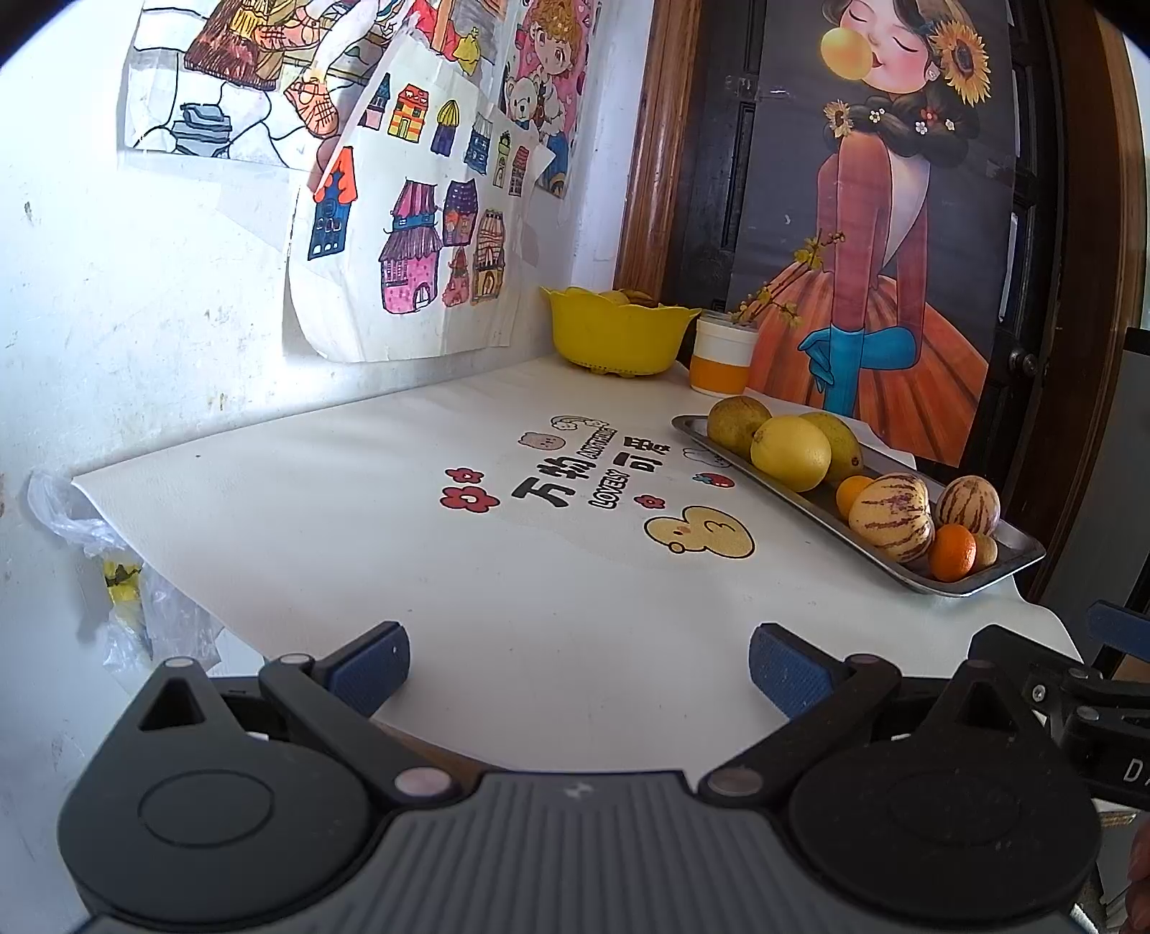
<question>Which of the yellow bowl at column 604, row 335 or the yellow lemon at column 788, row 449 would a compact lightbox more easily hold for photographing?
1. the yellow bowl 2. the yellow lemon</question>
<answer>2. the yellow lemon</answer>
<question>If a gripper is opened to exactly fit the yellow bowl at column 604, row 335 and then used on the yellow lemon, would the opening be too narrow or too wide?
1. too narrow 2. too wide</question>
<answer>2. too wide</answer>
